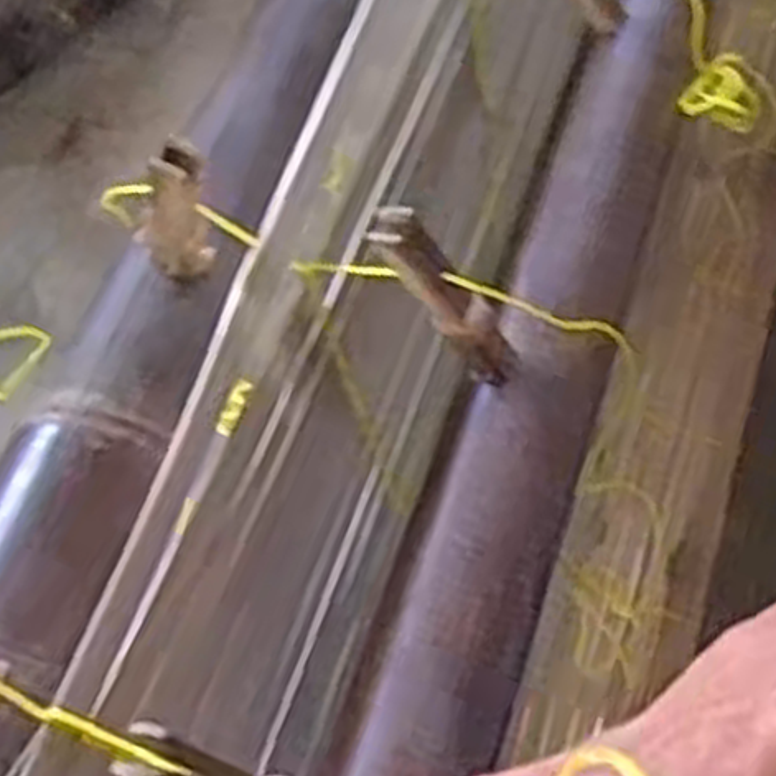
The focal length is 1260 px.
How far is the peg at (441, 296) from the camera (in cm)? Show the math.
Endpoints: (376, 211), (510, 374)
True size: about 6.5 cm
Apparent size = sqrt((510 - 376)^2 + (374 - 211)^2) = 211 px
Distance from the camera = focal length * true size / apparent size = 1260 * 6.5 / 211 = 38.8 cm
